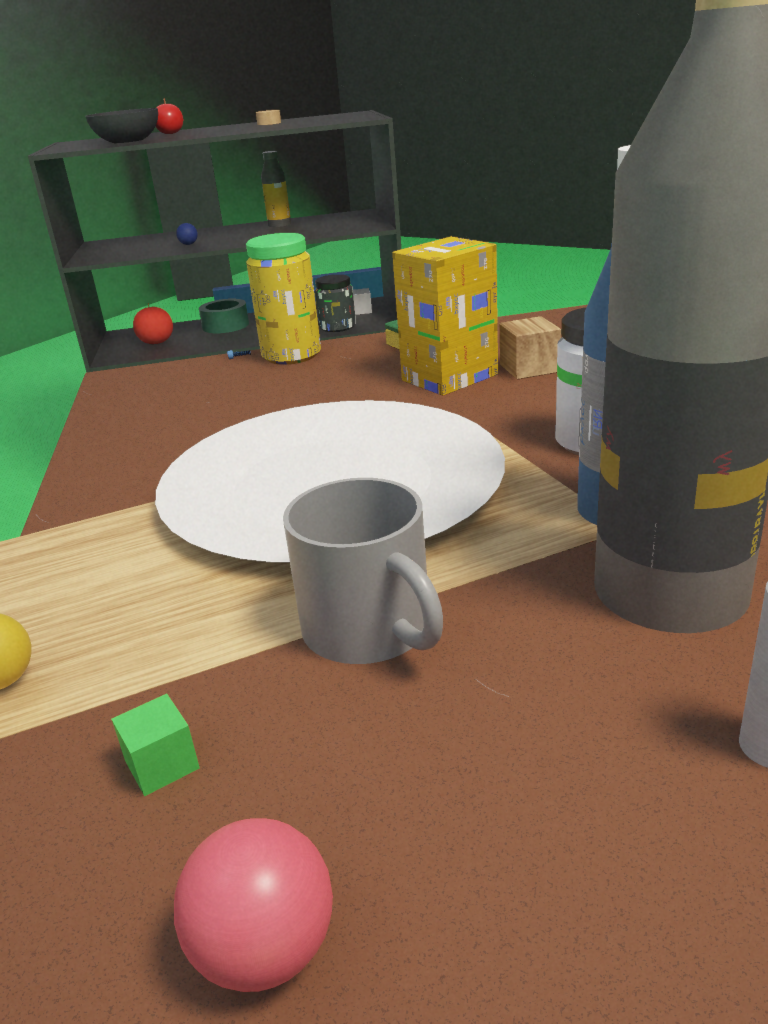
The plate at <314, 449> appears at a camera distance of 69 cm.
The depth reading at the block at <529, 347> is 79 cm.
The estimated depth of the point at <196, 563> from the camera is 56 cm.
